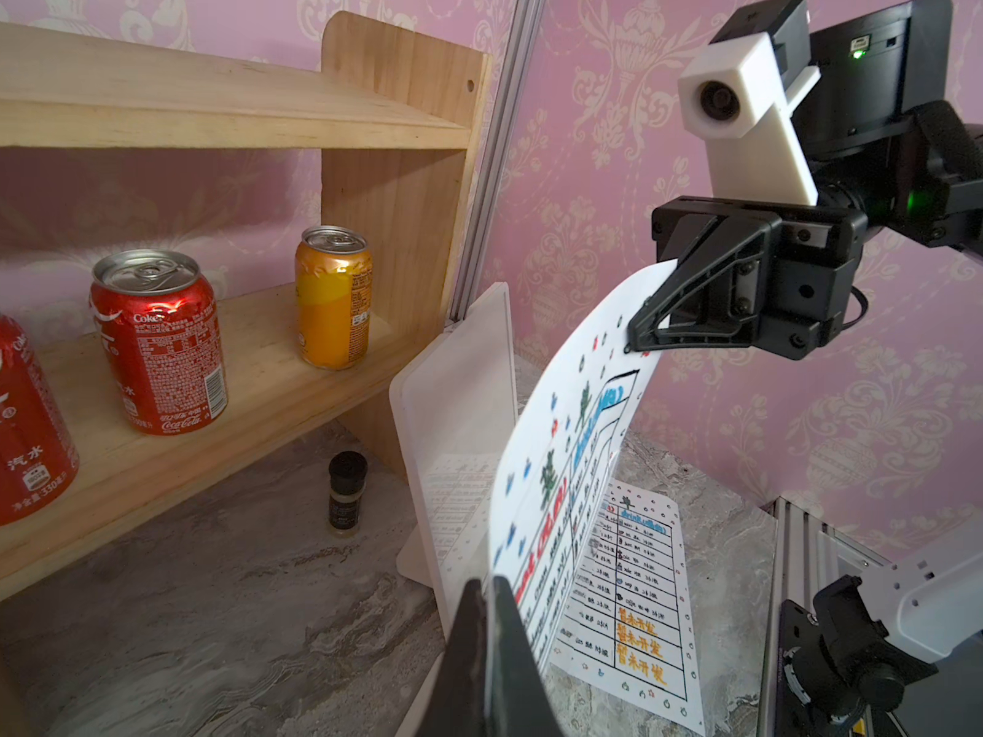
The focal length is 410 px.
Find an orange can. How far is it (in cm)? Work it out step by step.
Location: (334, 262)
Edges: (297, 297), (370, 297)
Size in the image = 370 − 297 = 73 px
Actual size ≈ 6.1 cm
Distance from the camera = focal length × actual size / size in the image = 410 × 6.1 / 73 = 34.3 cm
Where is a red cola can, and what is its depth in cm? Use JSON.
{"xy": [154, 308], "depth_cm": 24.8}
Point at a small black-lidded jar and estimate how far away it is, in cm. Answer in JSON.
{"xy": [346, 467], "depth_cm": 45.6}
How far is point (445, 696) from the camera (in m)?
0.06
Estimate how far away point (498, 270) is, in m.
0.92
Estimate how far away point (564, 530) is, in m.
0.17
